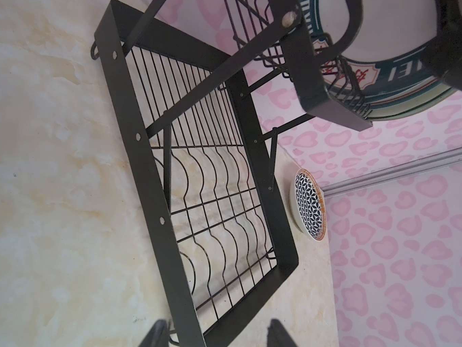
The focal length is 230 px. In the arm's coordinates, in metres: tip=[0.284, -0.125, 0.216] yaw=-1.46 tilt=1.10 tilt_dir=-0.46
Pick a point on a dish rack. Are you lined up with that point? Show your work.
Dish rack: at (145, 182)
Spot straight below the gripper: (66, 313)
Offset right in the image ≈ 0.041 m
Offset up in the image ≈ 0.132 m
Image right, in the arm's axes = (cos(yaw), sin(yaw)) = (cos(-1.46), sin(-1.46)) = (0.111, -0.994)
Image up, in the arm's axes = (-sin(yaw), cos(yaw)) = (0.994, 0.111)
Move = offset right · image right + offset up · image up = 0.041 · (0.111, -0.994) + 0.132 · (0.994, 0.111) = (0.136, -0.026) m
Goal = tip + move = (0.284, -0.125) + (0.136, -0.026) = (0.420, -0.151) m
Length of the move = √(0.136² + (-0.026)²) = 0.138 m
Lined up (within 0.02 m)? 0.138 ≥ 0.02, so no
